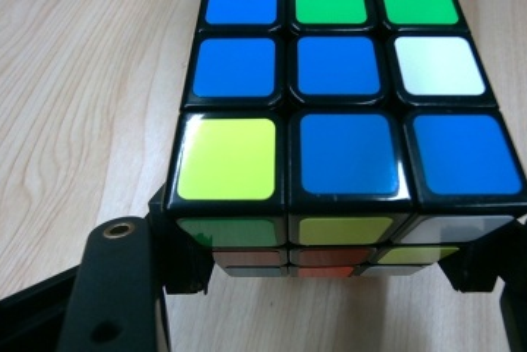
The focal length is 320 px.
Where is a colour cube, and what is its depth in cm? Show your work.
Pixel: (346, 172)
Opposite edges: (174, 138), (510, 138)
Size in pixels = 510 - 174 = 336 px
Physical size ≈ 6.9 cm
Depth = focal length × physical size / size in pixels = 320 × 6.9 / 336 = 6.6 cm
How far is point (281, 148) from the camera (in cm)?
6.4
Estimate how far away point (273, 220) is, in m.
0.061
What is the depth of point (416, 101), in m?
0.069
